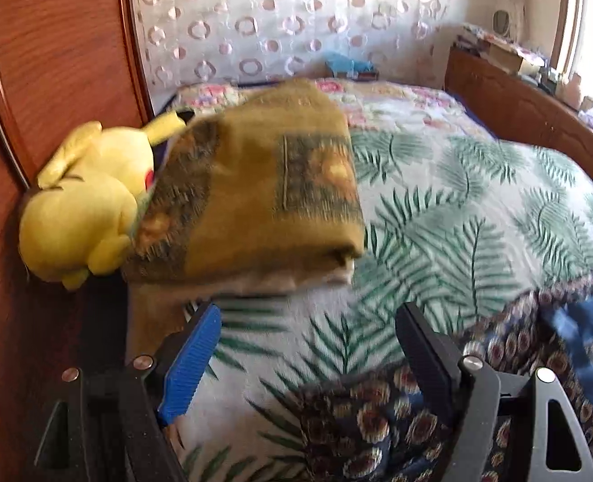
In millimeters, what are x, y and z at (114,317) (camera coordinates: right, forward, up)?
(-302, 382, -127)

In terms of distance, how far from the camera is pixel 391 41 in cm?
143.2

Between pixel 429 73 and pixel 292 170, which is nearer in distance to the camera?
pixel 292 170

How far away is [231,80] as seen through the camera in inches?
62.98

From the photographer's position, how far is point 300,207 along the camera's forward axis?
0.165 m

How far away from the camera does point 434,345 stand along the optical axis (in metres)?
0.078

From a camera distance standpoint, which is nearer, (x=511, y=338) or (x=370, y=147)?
(x=511, y=338)

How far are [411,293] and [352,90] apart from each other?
3.663ft

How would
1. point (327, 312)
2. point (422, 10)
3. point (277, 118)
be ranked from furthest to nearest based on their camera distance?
point (422, 10)
point (277, 118)
point (327, 312)

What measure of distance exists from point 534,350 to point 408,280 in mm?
108

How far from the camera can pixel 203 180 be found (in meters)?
0.203

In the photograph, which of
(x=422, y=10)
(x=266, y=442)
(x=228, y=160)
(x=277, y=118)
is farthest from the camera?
(x=422, y=10)

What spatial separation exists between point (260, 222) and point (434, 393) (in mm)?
127

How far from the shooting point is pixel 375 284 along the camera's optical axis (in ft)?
0.587

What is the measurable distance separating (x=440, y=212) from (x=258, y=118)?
18.4 cm

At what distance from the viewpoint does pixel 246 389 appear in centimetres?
13.6

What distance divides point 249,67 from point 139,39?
81.2cm

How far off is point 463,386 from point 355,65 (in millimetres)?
1862

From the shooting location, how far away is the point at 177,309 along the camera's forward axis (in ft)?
0.552

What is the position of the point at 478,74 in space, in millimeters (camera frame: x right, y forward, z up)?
(1169, 1282, 1080)

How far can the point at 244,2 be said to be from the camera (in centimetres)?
120.8

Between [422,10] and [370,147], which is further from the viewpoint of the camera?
[422,10]

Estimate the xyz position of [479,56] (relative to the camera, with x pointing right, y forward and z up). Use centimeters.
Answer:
(118.5, 123.5, 121.3)
